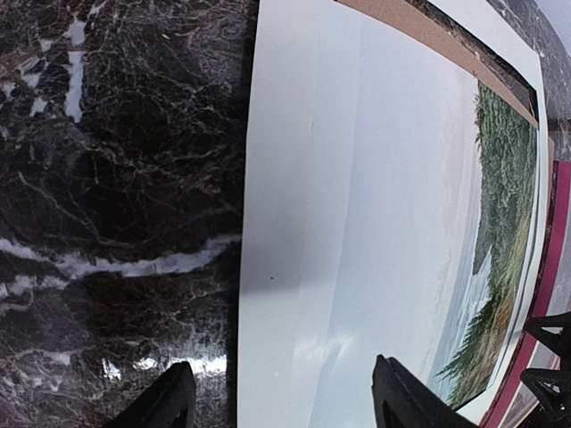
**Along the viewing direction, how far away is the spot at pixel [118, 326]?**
It's 9.8 cm away.

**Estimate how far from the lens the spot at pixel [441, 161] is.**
That's 14.9 cm.

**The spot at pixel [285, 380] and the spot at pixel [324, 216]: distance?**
About 7.6 cm.

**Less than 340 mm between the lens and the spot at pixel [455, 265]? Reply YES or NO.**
YES.

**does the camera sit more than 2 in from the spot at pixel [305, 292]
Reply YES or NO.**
YES.

